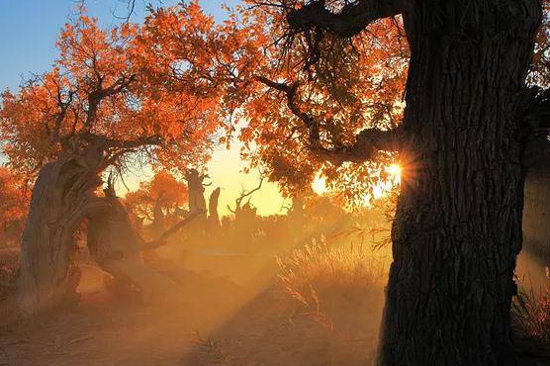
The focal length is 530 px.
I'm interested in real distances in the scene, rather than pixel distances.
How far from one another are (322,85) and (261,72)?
1.13 m

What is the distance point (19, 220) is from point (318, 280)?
1039 inches

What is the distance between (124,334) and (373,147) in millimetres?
5445

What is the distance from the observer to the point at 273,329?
872 cm

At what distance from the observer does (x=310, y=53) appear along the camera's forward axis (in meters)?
6.81

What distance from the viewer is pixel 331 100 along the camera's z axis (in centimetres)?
781

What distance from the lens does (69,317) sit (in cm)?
1054

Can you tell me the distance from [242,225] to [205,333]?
72.5ft

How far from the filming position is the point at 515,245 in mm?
5234

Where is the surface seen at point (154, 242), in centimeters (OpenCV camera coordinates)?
(-300, 149, 1300)

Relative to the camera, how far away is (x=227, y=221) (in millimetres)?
35009

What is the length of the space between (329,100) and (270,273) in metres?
8.47

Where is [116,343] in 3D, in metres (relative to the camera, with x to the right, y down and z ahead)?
(-2.59, 2.62, 8.42)

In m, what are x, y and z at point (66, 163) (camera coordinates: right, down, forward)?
(-4.42, -0.41, 10.99)

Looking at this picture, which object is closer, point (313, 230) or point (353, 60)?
point (353, 60)

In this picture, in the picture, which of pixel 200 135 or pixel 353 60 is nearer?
pixel 353 60

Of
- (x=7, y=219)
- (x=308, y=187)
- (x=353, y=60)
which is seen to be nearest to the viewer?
(x=353, y=60)

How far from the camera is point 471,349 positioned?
500cm

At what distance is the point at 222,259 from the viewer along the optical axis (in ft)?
72.1

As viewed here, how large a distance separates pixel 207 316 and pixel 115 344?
2.38 m

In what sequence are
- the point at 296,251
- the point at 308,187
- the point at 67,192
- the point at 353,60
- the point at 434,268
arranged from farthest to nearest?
the point at 296,251, the point at 67,192, the point at 308,187, the point at 353,60, the point at 434,268

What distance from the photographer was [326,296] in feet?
32.4
